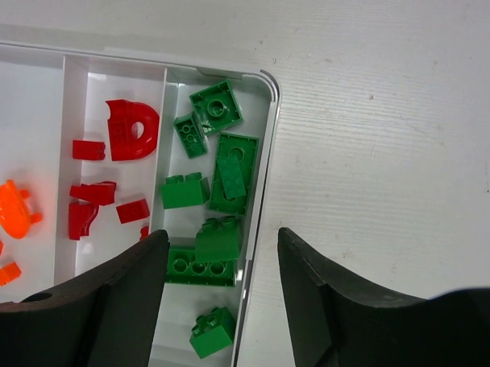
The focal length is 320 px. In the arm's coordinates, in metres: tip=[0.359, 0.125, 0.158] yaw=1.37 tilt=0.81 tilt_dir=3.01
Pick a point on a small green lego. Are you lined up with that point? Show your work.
Small green lego: pixel (186, 127)
Where the gripper would land, going straight down: (238, 209)
Error right in the image ≈ -0.040 m
Error up in the image ≈ 0.065 m
Image right, in the arm's axes = (cos(yaw), sin(yaw)) = (cos(1.37), sin(1.37)) = (0.199, 0.980)
Image up, in the arm's axes = (-sin(yaw), cos(yaw)) = (-0.980, 0.199)
Move = error right × image right + error up × image up = -0.040 × (0.199, 0.980) + 0.065 × (-0.980, 0.199) = (-0.072, -0.026) m
Target = tip + move = (0.359, 0.125) + (-0.072, -0.026) = (0.287, 0.099) m
Length of the move = √((-0.072)² + (-0.026)²) = 0.077 m
Lined up (within 0.02 m)? 0.077 ≥ 0.02, so no
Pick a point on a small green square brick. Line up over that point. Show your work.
Small green square brick: pixel (229, 164)
Where the gripper would land, going straight down: (238, 209)
Error right in the image ≈ -0.006 m
Error up in the image ≈ 0.035 m
Image right, in the arm's axes = (cos(yaw), sin(yaw)) = (cos(1.37), sin(1.37)) = (0.199, 0.980)
Image up, in the arm's axes = (-sin(yaw), cos(yaw)) = (-0.980, 0.199)
Move = error right × image right + error up × image up = -0.006 × (0.199, 0.980) + 0.035 × (-0.980, 0.199) = (-0.035, 0.001) m
Target = tip + move = (0.359, 0.125) + (-0.035, 0.001) = (0.324, 0.126) m
Length of the move = √((-0.035)² + 0.001²) = 0.035 m
Lined up already (within 0.02 m)? 0.035 ≥ 0.02, so no
